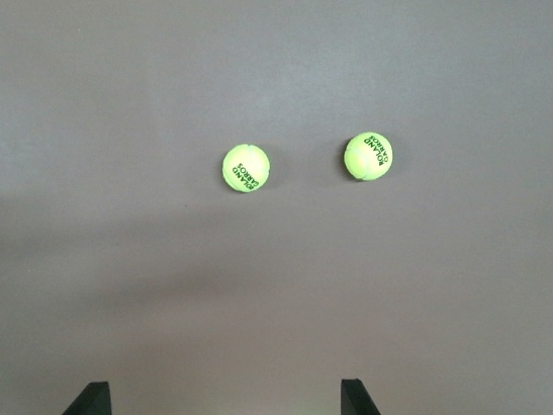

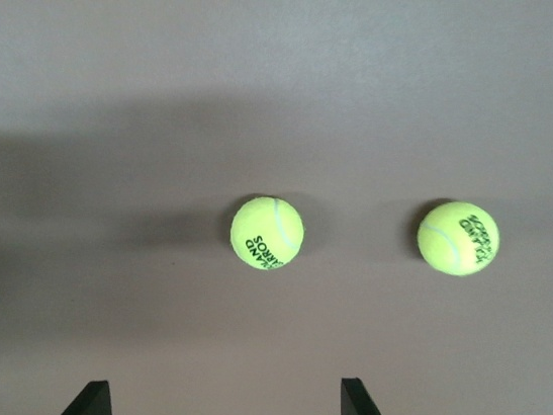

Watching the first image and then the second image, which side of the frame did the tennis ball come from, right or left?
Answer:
right
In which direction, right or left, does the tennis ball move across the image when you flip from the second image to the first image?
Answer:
right
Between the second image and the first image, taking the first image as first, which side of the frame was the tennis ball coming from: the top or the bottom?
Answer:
the top
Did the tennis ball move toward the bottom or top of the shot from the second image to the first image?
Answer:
top
